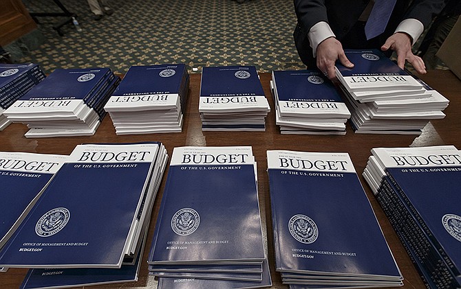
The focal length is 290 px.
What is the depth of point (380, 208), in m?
0.654
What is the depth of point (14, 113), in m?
0.780
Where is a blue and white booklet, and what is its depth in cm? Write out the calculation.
Position in the image: (326, 222)
Edge pixels: (278, 150), (367, 285)
Size in pixels = sqrt((367 - 278)**2 + (285 - 150)**2) = 162 px
Real size ~ 31.5 cm
Distance from the camera = focal length * real size / size in pixels = 290 * 31.5 / 162 = 56.4 cm
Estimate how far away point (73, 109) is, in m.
0.781
